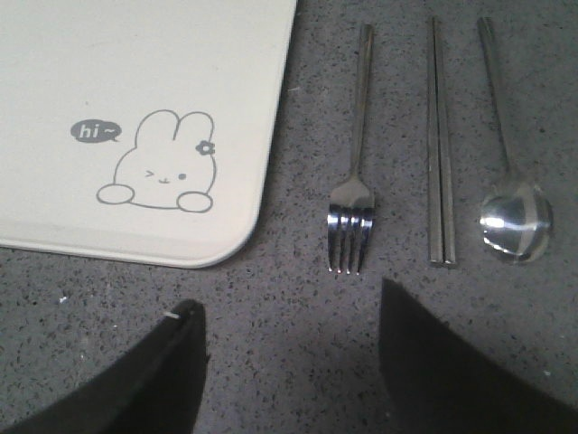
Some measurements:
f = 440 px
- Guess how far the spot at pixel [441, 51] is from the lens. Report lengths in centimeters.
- Estimated at 30.1 centimeters.
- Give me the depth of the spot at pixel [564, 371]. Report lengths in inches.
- The camera is 8.2 inches from the spot at pixel [564, 371].
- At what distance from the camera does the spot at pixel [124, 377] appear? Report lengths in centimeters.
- Its depth is about 7.7 centimeters.
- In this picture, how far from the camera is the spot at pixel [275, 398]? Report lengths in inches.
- Somewhere near 8.2 inches.
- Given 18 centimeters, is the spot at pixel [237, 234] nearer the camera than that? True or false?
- False
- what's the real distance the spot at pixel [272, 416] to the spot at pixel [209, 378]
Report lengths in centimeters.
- roughly 3.4 centimeters
